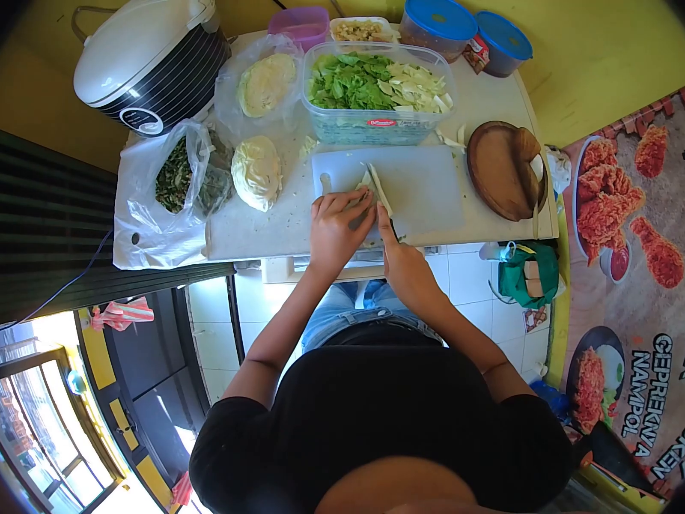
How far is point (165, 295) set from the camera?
3.977 feet

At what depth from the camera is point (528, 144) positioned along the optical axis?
358 millimetres

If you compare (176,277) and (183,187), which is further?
(176,277)

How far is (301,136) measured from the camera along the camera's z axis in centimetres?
40.9

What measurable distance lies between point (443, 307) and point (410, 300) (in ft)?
0.156

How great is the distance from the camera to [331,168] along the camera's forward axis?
406 mm

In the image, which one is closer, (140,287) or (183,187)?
(183,187)

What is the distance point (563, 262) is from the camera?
1238mm

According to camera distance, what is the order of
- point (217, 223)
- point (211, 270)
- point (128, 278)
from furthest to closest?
point (211, 270) → point (128, 278) → point (217, 223)

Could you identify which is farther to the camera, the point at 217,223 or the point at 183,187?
the point at 217,223

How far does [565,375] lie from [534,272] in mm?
806

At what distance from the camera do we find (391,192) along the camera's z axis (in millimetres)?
407

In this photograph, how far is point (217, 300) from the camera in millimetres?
1317

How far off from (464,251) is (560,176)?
30.62 inches

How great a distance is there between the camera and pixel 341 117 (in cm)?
31.8

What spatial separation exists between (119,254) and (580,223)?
6.435 ft

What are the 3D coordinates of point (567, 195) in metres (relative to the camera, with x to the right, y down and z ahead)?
(1.368, -0.368, 1.134)

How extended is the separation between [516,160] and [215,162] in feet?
1.754

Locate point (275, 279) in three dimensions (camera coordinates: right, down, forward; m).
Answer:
(-0.112, 0.038, 0.430)

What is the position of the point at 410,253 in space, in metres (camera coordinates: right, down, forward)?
(0.090, -0.004, 0.342)

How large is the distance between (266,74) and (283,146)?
13.4cm

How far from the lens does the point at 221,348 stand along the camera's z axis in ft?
4.295

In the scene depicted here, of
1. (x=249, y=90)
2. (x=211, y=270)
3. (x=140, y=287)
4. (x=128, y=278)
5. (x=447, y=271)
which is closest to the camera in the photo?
(x=249, y=90)
